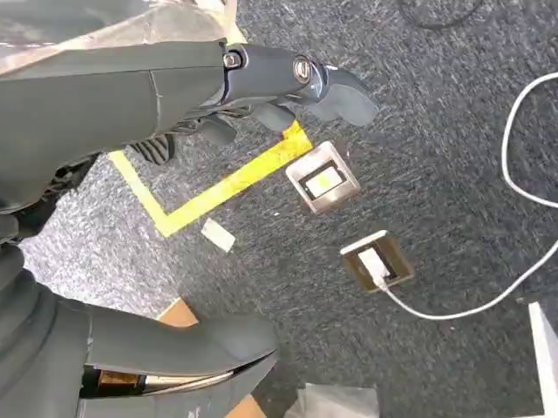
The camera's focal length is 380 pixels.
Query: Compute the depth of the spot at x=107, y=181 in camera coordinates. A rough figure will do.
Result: Around 99 centimeters.
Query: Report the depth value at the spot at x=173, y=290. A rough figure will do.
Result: Estimated at 105 centimeters.
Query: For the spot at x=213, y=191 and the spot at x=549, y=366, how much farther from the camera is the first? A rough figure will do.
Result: I'd say 37 centimeters.
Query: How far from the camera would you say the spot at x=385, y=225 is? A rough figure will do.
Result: It's about 73 centimeters away.
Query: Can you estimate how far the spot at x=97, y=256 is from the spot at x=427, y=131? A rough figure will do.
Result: Around 99 centimeters, point to point.
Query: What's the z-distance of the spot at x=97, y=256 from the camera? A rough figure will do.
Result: It's about 113 centimeters away.
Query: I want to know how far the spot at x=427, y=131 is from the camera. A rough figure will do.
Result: It's about 64 centimeters away.
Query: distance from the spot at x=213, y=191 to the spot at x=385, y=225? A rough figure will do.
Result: Just about 39 centimeters.
